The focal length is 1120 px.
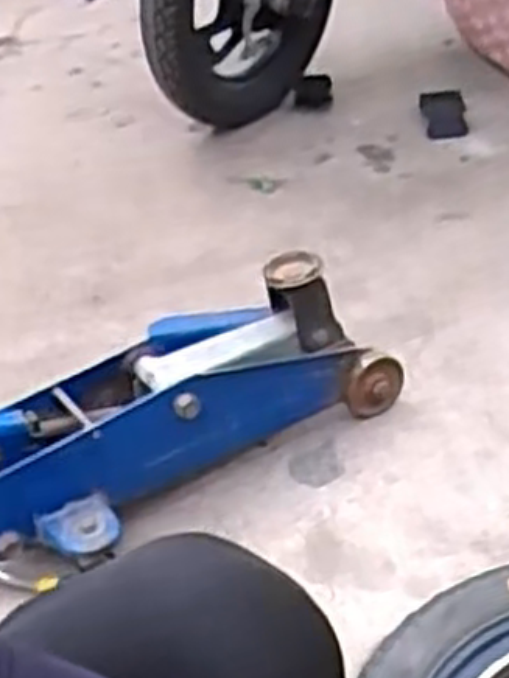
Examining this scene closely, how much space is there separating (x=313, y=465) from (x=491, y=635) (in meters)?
0.287

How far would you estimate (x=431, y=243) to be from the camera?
4.409 ft

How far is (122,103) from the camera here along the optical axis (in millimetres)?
1702

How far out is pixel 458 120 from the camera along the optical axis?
1.580 m

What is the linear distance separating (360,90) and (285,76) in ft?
0.401

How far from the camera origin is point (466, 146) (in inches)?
60.96

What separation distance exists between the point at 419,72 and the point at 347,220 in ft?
1.540

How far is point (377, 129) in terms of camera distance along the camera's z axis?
1608 millimetres

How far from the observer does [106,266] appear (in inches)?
53.67

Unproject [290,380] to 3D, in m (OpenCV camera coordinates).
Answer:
(0.033, 0.038, 1.017)

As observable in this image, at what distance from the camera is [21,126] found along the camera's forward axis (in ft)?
5.699

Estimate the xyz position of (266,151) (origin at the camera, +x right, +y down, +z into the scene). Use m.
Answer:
(0.019, -0.254, 1.576)

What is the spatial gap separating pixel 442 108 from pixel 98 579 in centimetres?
127.6

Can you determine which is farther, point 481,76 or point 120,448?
point 481,76

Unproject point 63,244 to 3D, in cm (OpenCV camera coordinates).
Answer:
(-22.9, -11.1, 140.5)

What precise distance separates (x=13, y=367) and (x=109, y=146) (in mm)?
508

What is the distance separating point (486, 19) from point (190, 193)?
479 millimetres

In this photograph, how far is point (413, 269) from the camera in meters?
1.287

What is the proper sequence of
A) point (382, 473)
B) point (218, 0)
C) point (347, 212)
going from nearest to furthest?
1. point (382, 473)
2. point (347, 212)
3. point (218, 0)

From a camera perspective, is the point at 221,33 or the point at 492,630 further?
the point at 221,33

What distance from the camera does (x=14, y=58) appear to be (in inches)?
76.15

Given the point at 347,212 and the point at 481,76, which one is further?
the point at 481,76

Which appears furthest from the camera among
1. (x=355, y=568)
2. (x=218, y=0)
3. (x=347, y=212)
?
(x=218, y=0)
